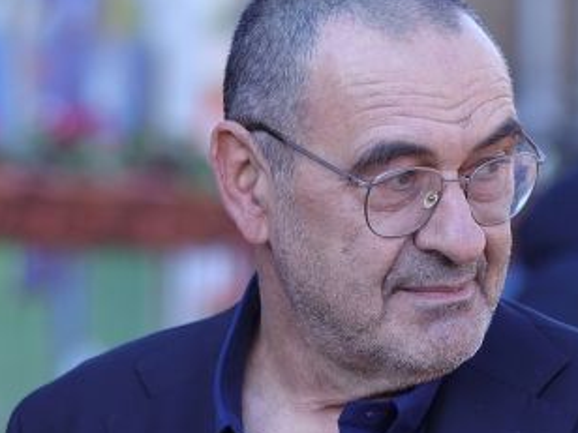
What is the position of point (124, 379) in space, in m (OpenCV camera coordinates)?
(-0.18, 0.17, 5.50)

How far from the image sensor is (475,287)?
16.5 feet

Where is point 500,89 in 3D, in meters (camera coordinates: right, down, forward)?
(0.21, -0.12, 5.04)

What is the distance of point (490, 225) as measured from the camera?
505 cm

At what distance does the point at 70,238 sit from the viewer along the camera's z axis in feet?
60.0

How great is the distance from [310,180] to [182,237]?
13.9m

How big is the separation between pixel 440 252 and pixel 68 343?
16.8 m

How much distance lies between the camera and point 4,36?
2428 centimetres

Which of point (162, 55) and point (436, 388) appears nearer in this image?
point (436, 388)

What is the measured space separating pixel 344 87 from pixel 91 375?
604 millimetres

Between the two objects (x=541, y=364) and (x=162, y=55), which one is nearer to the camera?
(x=541, y=364)

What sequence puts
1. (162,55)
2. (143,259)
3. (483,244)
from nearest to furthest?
(483,244)
(143,259)
(162,55)

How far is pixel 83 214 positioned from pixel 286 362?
12.8 meters

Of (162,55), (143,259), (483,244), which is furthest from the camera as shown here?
(162,55)

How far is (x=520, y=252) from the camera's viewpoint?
8.80 meters

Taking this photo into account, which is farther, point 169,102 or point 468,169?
point 169,102

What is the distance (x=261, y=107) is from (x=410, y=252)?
35 cm

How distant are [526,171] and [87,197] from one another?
507 inches

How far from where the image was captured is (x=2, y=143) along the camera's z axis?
18203mm

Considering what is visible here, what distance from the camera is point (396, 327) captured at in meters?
5.03

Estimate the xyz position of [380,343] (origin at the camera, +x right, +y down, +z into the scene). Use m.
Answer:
(0.09, 0.13, 5.06)

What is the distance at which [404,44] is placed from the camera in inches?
198

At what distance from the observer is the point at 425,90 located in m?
4.96
